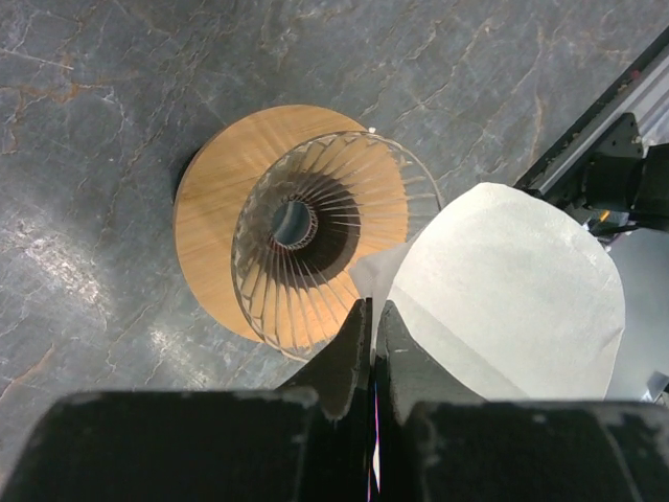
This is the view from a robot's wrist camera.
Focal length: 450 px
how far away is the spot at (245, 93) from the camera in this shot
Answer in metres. 0.340 metres
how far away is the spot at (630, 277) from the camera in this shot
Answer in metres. 0.607 metres
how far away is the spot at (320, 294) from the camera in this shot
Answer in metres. 0.237 metres
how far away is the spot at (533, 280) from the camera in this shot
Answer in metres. 0.131 metres
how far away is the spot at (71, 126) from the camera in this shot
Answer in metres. 0.301 metres
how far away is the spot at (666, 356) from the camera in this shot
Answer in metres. 0.703 metres
